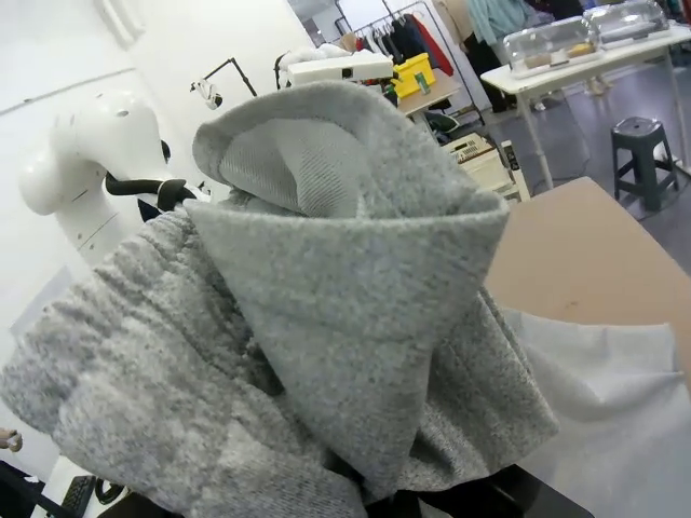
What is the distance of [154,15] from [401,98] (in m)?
3.015

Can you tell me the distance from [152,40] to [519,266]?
434.3 cm

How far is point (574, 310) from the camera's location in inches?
17.83

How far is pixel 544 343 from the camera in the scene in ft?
1.376

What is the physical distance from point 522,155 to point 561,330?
9.192ft

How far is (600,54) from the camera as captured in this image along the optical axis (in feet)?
4.075

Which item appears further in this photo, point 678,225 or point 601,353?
point 678,225

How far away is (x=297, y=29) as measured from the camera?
331.9cm

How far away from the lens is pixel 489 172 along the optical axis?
169.3 centimetres

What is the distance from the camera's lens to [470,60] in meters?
3.595

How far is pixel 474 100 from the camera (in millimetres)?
3944

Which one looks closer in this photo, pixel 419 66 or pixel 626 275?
pixel 626 275

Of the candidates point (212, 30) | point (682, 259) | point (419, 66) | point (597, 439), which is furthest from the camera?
point (212, 30)

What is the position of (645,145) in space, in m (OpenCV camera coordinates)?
(1.461, -0.608, 1.441)

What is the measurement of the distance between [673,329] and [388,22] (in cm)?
409.8

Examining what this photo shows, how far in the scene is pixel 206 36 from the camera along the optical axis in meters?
3.301

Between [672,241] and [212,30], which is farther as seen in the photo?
[212,30]

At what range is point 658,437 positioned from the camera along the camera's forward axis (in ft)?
0.874

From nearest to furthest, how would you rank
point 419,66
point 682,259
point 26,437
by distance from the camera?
point 26,437, point 682,259, point 419,66

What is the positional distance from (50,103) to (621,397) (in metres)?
3.867

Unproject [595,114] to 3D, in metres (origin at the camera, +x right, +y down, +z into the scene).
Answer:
(2.125, -1.317, 2.672)

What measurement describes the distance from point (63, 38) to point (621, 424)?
456.9cm

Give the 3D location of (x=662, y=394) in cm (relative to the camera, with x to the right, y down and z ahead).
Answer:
(32.9, 13.0, 29.5)
